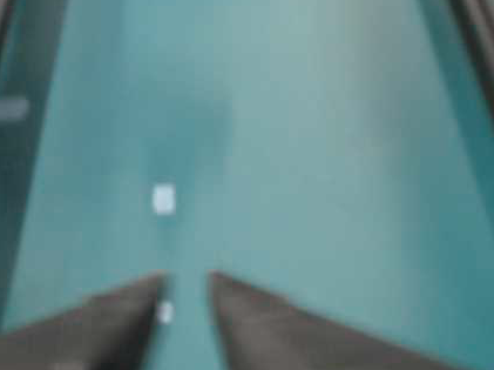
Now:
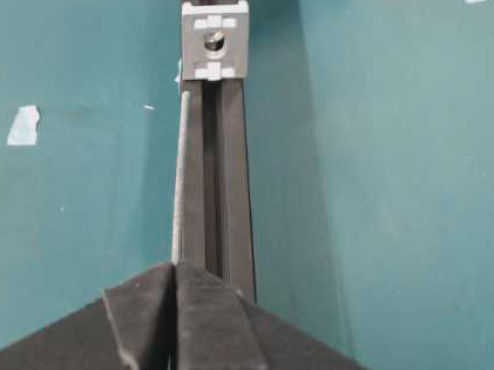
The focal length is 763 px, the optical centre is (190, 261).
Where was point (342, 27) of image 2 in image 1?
[54, 222]
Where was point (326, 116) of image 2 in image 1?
[19, 296]
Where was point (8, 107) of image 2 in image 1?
out of view
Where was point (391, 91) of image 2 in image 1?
[75, 279]
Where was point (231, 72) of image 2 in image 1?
out of view
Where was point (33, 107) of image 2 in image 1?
out of view
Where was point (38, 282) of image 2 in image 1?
out of view
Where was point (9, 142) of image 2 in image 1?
out of view
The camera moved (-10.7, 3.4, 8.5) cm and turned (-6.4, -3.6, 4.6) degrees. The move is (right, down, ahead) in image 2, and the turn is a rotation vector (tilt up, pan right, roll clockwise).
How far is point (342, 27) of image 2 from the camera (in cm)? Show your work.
Match in image 1: (54, 222)
Lens distortion: small
With the camera's turn undone = (54, 222) rotated by (6.4, 3.6, -4.6) degrees = (96, 146)
Disparity in x = 96 − 342 = -246 px
Pixels from centre = 96 − 190 = -94 px
Depth = (focal length × move right − pixels from centre × move ahead) / disparity = (763 × (-10.7) − (-94) × 8.5) / (-246) = (-8164.1 − (-799)) / (-246) = -7365.1 / (-246) = 29.9 cm
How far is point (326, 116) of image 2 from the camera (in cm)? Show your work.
Match in image 1: (19, 296)
Lens distortion: small
With the camera's turn undone = (19, 296) rotated by (6.4, 3.6, -4.6) degrees = (69, 222)
Disparity in x = 69 − 326 = -257 px
Pixels from centre = 69 − 190 = -121 px
Depth = (focal length × move right − pixels from centre × move ahead) / disparity = (763 × (-10.7) − (-121) × 8.5) / (-257) = (-8164.1 − (-1028.5)) / (-257) = -7135.6 / (-257) = 27.8 cm
